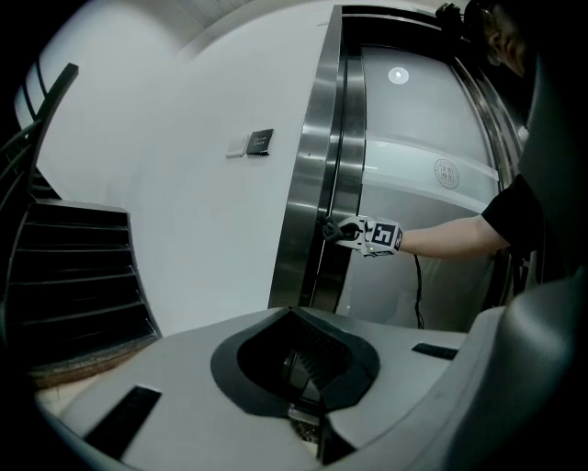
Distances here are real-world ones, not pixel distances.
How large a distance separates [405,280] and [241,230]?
21.89 inches

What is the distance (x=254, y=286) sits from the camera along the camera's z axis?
36.8 cm

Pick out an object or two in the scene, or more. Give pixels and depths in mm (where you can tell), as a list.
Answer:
- cable [419, 295]
- cloth [331, 228]: 381 mm

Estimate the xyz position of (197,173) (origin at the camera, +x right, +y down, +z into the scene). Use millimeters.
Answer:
(-414, -253, 501)

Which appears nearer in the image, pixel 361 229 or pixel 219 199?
pixel 361 229

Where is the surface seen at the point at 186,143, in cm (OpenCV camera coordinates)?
(-58.6, -48.2, 56.9)

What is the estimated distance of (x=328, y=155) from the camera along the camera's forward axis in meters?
0.288

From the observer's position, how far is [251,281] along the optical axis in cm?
37.2

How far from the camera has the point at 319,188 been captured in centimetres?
28.7

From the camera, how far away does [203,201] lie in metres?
0.468

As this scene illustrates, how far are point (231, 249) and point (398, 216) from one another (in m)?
0.556

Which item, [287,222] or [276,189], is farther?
[276,189]

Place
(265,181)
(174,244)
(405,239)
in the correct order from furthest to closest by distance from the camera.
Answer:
1. (174,244)
2. (265,181)
3. (405,239)

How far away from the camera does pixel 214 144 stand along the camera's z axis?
47.5cm

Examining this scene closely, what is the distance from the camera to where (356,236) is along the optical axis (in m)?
0.370

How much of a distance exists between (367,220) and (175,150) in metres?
1.041

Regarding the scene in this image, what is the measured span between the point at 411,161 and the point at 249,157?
0.576 m

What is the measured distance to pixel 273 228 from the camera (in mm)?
358
